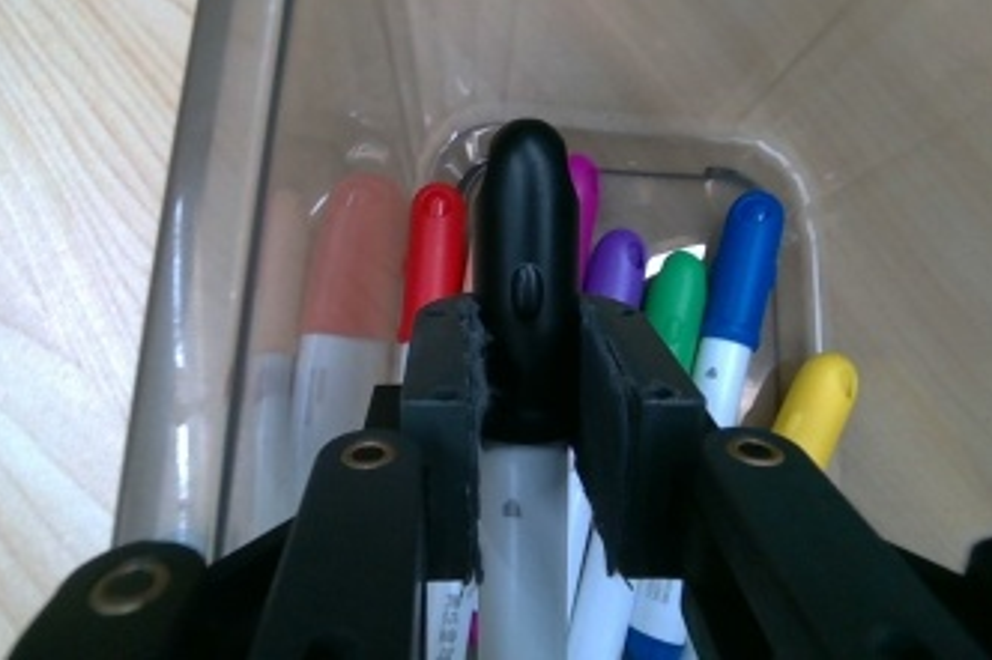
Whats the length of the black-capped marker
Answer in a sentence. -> It's 5.3 centimeters long.
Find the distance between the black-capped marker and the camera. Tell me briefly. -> Maybe 9.9 centimeters.
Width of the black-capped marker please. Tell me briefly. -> 1.6 centimeters, roughly.
